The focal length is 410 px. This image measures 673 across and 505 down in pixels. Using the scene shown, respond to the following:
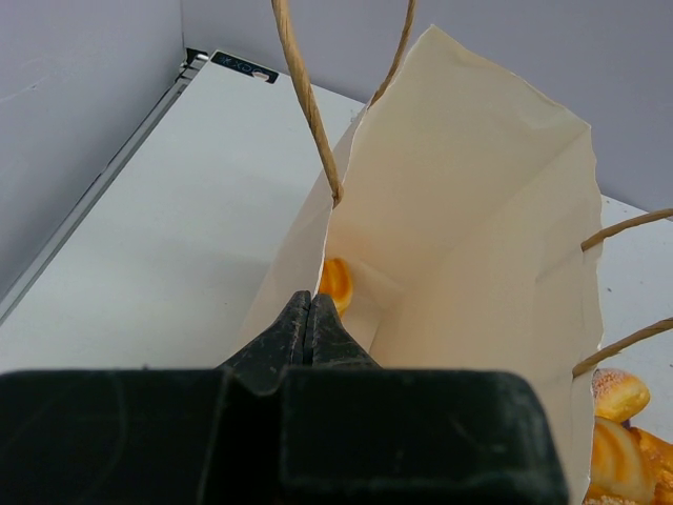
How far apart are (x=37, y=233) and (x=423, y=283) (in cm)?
42.8

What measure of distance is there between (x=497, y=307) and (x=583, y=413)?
0.10 m

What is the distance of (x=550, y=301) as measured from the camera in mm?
215

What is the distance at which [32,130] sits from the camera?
16.09 inches

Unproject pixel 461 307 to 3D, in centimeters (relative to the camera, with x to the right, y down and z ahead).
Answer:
(9.6, 3.7, 29.8)

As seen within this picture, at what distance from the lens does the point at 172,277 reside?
1.524 feet

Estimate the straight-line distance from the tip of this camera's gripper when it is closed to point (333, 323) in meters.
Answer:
0.04

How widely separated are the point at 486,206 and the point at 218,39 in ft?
1.90

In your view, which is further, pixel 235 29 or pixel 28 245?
pixel 235 29

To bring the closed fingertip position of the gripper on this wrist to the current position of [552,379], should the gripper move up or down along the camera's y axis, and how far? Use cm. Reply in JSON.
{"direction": "down", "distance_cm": 4.0}

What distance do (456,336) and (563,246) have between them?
95mm

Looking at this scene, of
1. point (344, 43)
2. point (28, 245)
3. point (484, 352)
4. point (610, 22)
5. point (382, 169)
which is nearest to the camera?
point (484, 352)

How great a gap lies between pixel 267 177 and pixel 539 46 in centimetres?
42.9

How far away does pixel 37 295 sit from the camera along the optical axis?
419mm

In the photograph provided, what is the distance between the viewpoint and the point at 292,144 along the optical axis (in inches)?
24.43

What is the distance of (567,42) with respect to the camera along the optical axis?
0.57 meters

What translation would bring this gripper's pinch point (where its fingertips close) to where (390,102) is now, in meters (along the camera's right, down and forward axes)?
(0.048, -0.122, 0.131)

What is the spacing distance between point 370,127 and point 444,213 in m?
0.09

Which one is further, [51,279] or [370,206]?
[51,279]

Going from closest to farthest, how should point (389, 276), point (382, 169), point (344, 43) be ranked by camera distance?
point (382, 169)
point (389, 276)
point (344, 43)

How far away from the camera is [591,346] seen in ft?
0.59

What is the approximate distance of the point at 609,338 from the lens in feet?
1.86

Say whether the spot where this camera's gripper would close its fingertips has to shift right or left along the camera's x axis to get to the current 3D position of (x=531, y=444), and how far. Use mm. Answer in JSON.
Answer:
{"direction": "right", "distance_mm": 21}

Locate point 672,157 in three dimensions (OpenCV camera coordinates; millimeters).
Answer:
(560, -161, 664)

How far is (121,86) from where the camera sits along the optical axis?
1.782 ft

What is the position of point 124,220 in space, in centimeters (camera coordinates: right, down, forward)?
(-24.2, -4.3, 48.8)

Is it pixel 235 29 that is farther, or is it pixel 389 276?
pixel 235 29
